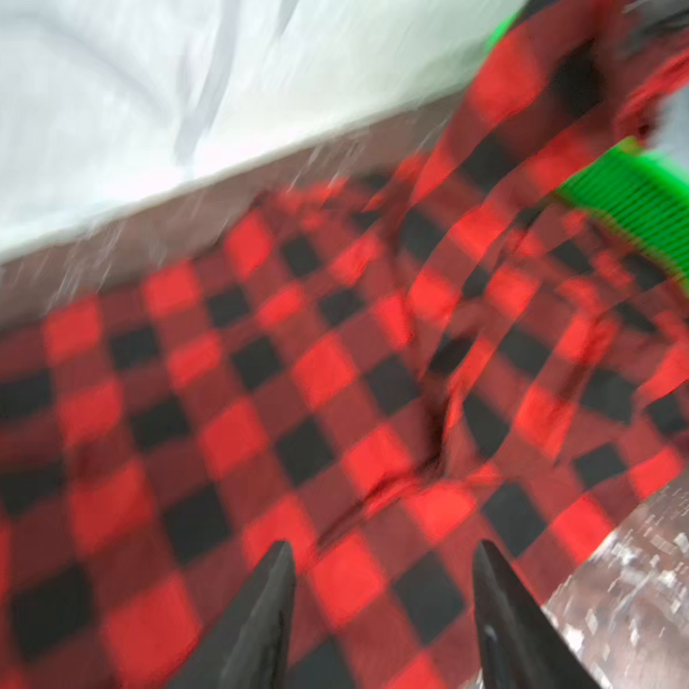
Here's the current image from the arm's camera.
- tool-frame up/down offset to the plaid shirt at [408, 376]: 2.8 inches down.
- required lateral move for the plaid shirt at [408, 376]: Right.
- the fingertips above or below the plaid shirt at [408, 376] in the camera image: Below.
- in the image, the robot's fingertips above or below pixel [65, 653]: Above.
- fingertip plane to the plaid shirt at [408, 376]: 7.8 inches.
